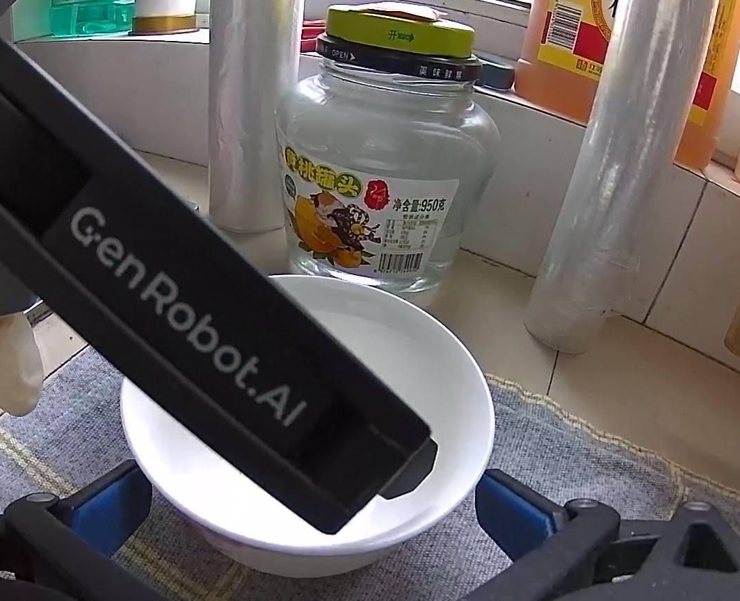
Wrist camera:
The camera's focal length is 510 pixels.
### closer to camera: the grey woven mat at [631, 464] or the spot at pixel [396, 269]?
The grey woven mat at [631, 464] is the nearer one.

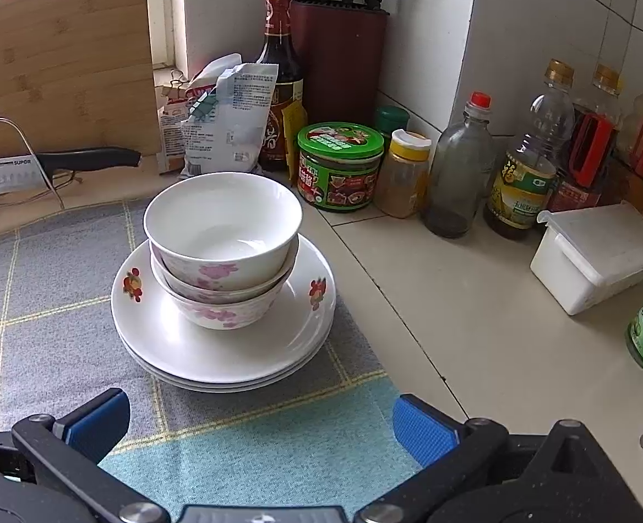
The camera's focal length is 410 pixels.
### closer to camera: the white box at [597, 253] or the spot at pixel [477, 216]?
The white box at [597, 253] is the nearer one.

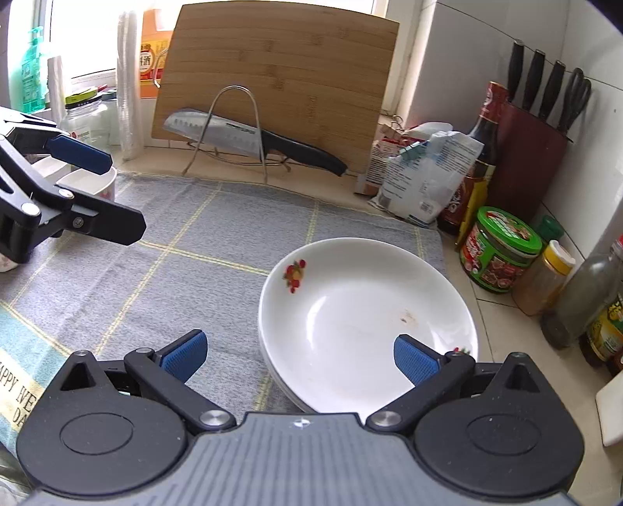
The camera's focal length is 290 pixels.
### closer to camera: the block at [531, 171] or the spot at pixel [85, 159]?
The spot at pixel [85, 159] is the nearer one.

